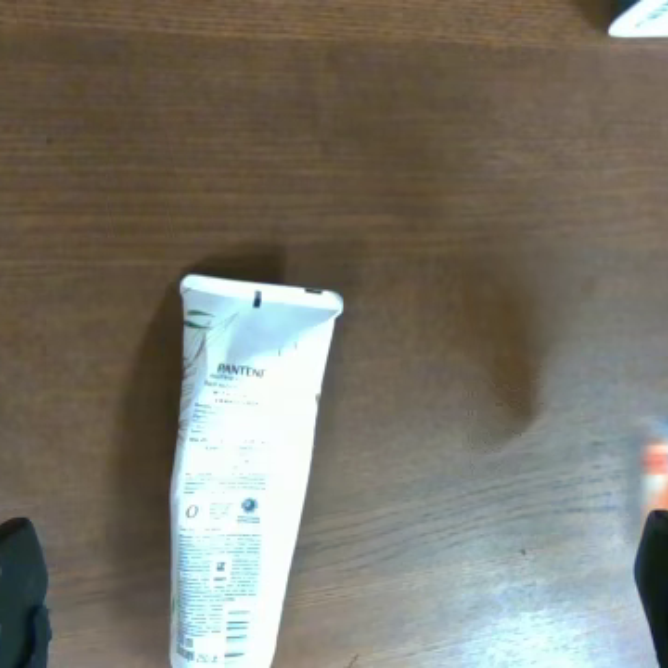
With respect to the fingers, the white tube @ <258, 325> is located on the left.
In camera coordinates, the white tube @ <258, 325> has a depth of eleven inches.
